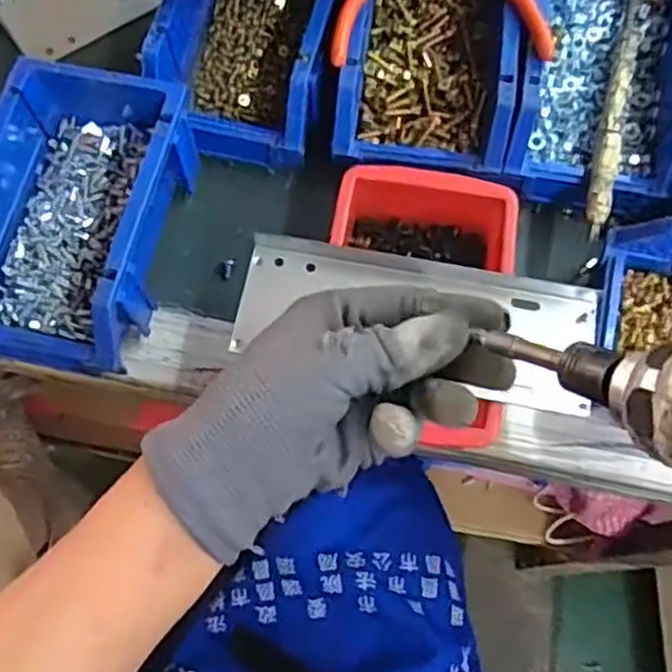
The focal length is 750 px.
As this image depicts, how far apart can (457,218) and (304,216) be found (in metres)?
0.098

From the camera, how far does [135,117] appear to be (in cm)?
45.0

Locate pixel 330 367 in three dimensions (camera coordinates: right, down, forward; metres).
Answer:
(-0.002, 0.012, 0.295)

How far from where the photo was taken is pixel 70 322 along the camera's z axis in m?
0.424

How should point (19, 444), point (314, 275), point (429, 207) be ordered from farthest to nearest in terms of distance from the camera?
point (19, 444), point (429, 207), point (314, 275)

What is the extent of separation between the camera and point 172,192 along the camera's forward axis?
46.1 cm

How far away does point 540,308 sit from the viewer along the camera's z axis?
1.281 ft

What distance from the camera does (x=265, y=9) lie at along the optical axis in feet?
1.567

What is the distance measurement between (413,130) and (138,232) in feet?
0.578

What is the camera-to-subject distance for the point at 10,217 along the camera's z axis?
1.392ft

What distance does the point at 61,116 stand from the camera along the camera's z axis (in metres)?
0.447

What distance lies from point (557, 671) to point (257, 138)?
94.5 centimetres

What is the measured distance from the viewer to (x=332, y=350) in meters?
0.298

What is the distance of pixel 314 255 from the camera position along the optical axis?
1.317ft

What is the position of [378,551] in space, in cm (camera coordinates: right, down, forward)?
(3.0, 15.3, 54.8)

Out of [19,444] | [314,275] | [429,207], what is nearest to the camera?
[314,275]

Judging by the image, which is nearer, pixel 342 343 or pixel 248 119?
pixel 342 343

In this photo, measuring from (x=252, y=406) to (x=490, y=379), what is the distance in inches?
3.78

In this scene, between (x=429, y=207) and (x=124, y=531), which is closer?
(x=124, y=531)

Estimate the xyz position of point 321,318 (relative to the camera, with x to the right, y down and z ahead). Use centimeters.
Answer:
(-0.6, -0.8, 32.5)

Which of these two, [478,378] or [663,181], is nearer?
[478,378]

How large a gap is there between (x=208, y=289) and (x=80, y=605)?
207mm

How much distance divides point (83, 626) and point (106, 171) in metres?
0.266
